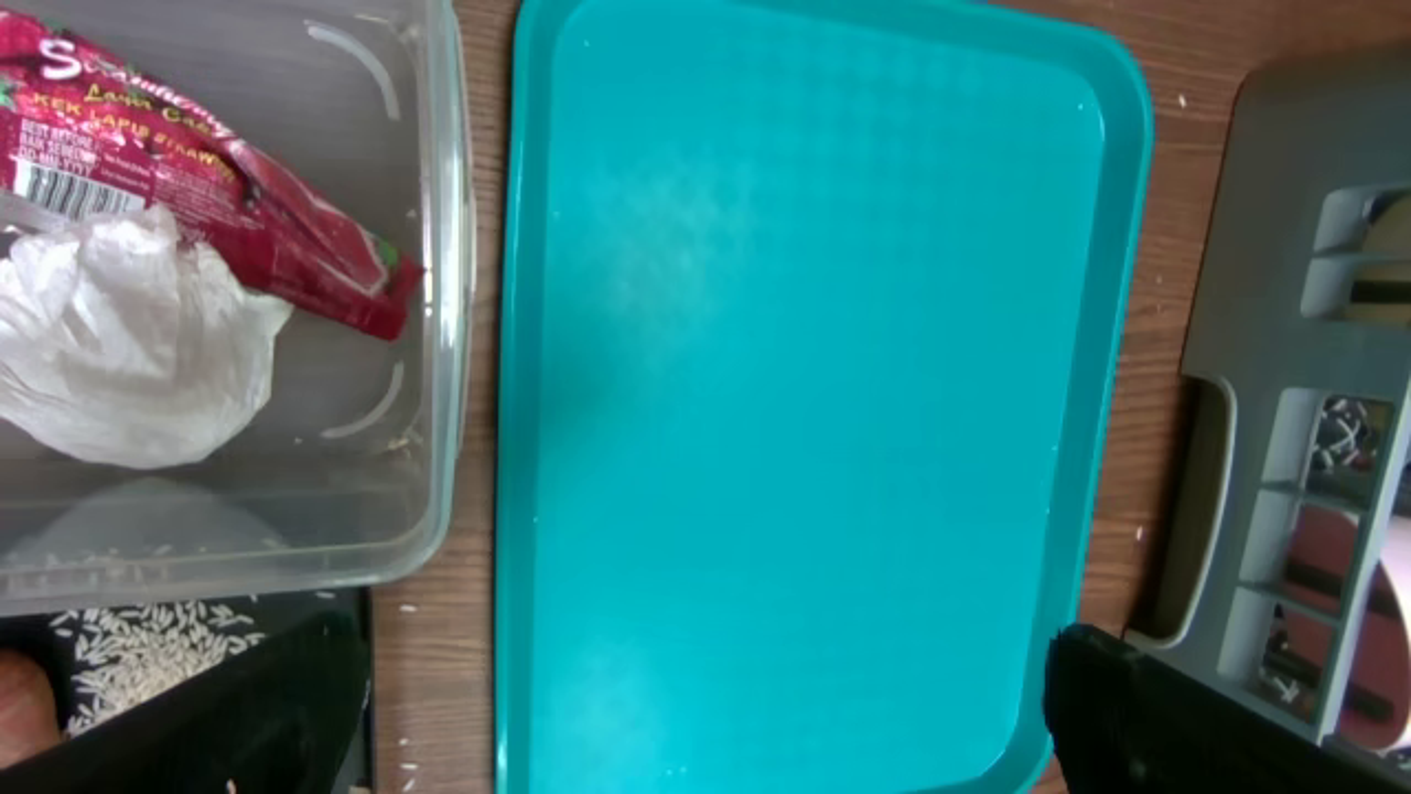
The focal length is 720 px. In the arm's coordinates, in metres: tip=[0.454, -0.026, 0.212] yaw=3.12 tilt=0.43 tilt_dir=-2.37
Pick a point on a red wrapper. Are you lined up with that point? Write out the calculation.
Red wrapper: pixel (115, 146)
Spot straight below the gripper: (546, 402)
Error right in the picture: about -0.135 m
Error up in the picture: about 0.091 m
Picture right, in the arm's axes = (cos(yaw), sin(yaw)) = (cos(3.12), sin(3.12)) = (-1.000, 0.022)
Picture up, in the arm's axes = (-sin(yaw), cos(yaw)) = (-0.022, -1.000)
Move = error right * picture right + error up * picture up = -0.135 * (-1.000, 0.022) + 0.091 * (-0.022, -1.000) = (0.133, -0.094) m
Goal = tip + move = (0.454, -0.026) + (0.133, -0.094) = (0.587, -0.120) m
Length of the move = sqrt(0.133^2 + (-0.094)^2) = 0.163 m
Lined up (within 0.02 m)? 0.163 >= 0.02, so no
